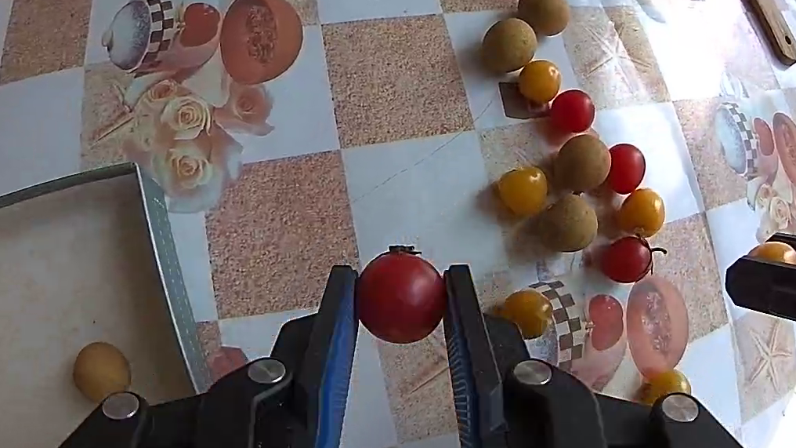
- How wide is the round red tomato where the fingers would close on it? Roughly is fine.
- 1 inch
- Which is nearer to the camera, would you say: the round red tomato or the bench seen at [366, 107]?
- the round red tomato
